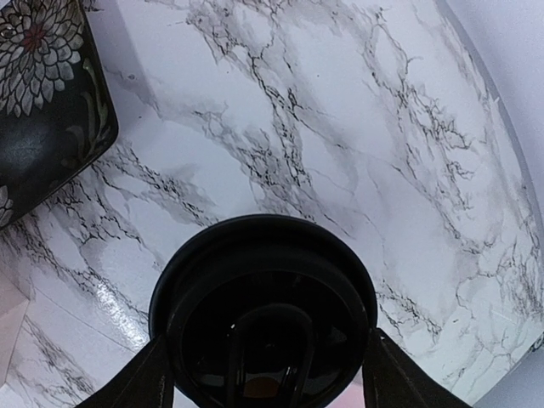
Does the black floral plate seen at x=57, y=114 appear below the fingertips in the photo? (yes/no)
No

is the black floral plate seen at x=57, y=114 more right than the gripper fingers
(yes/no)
No

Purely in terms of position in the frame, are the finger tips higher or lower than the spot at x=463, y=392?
Higher

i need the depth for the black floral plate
178 millimeters

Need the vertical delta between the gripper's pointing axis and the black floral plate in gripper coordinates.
Up: 70 millimeters

